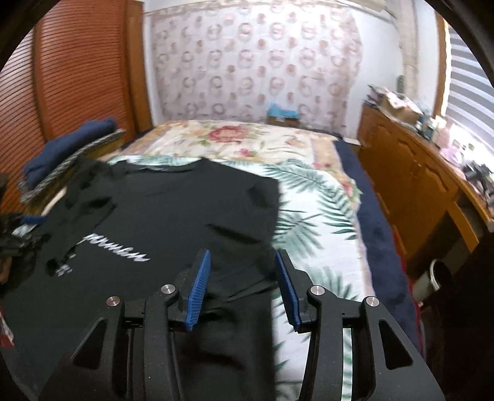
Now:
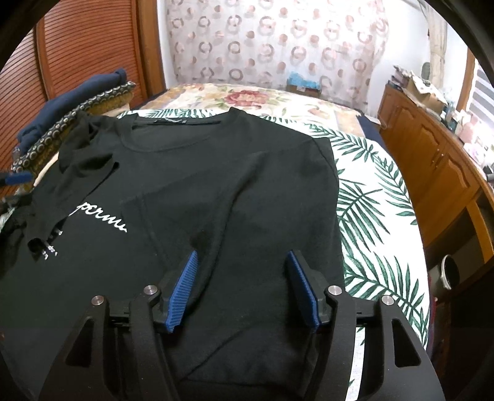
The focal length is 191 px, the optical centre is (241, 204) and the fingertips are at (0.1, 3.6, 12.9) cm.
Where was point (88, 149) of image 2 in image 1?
[90, 189]
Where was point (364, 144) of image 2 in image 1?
[314, 175]
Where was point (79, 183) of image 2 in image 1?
[86, 218]
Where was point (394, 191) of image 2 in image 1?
[334, 213]
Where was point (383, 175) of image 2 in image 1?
[325, 201]
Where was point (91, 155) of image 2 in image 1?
[95, 197]
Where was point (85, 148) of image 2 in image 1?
[88, 189]
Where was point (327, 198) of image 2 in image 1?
[272, 226]
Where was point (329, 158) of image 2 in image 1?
[271, 197]
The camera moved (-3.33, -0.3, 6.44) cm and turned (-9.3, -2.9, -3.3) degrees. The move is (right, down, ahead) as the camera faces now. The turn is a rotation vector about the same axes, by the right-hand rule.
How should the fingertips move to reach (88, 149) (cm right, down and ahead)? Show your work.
Same point in image 1: (90, 189)
Lens distortion: too large to triangulate
Depth by eye ≈ 19.1 cm
Right of the camera ≈ -21.3 cm
Down from the camera ≈ -7.7 cm
Offset = (right, down, depth) - fingertips = (-21.3, -7.7, 19.1) - (0.1, 3.6, 12.9) = (-21.4, -11.3, 6.2) cm
Between the fingers? no
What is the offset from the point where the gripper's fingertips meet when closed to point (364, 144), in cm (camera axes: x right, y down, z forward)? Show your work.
Same point in image 1: (314, 175)
Lens distortion: too large to triangulate
Depth by eye ≈ 21.6 cm
Right of the camera ≈ 17.1 cm
Down from the camera ≈ -8.4 cm
Offset = (right, down, depth) - fingertips = (17.1, -8.4, 21.6) - (0.1, 3.6, 12.9) = (17.0, -12.0, 8.7) cm
Between the fingers? no
